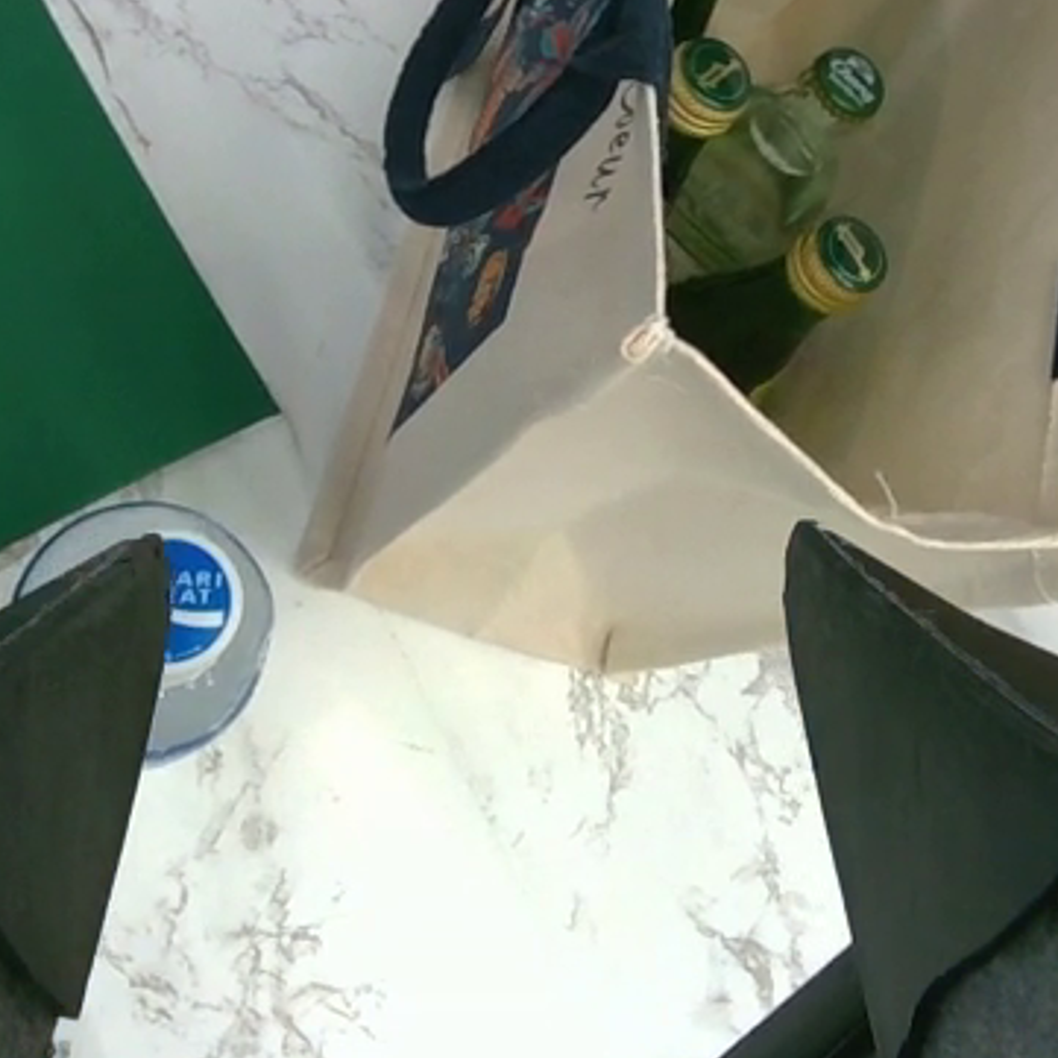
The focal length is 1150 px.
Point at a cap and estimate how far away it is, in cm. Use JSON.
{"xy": [707, 71], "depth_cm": 34.3}
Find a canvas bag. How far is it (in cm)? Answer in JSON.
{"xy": [549, 482], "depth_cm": 28.6}
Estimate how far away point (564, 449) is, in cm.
26.3
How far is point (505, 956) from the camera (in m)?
0.433
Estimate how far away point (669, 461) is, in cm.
25.5
